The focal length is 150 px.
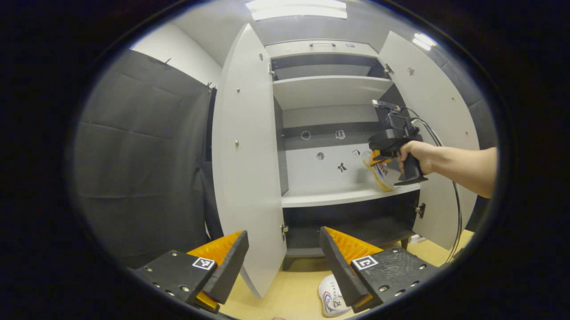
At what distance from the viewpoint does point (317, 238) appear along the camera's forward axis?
1.357ft

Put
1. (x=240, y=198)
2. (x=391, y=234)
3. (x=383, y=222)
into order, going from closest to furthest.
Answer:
(x=240, y=198) → (x=391, y=234) → (x=383, y=222)

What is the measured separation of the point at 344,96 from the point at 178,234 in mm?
1281

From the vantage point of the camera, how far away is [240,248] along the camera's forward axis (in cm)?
10.7

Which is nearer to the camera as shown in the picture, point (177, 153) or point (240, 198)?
point (240, 198)

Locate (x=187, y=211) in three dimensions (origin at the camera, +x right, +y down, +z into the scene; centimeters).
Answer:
(-58.8, 34.3, 66.2)

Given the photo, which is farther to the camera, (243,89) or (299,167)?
(299,167)

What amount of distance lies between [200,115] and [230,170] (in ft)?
2.784

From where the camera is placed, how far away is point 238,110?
197 millimetres

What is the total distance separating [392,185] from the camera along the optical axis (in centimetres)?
30.8

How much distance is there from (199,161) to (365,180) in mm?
879

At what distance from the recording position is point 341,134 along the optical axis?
60.0cm

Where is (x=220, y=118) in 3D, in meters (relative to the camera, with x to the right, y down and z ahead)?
(-0.078, -0.059, 0.153)

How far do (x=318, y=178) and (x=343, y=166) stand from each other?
126 mm

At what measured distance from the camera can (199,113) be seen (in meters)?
0.769

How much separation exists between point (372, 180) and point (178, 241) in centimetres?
118.8

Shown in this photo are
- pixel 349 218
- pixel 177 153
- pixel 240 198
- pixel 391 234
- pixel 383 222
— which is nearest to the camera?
pixel 240 198

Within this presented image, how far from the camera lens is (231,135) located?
17.6 centimetres

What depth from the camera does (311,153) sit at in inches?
24.30

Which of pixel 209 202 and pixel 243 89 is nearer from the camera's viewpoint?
pixel 243 89

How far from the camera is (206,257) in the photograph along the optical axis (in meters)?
0.073

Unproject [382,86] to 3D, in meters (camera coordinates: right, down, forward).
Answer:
(0.401, -0.352, 0.403)

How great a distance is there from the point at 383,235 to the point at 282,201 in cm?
36.8
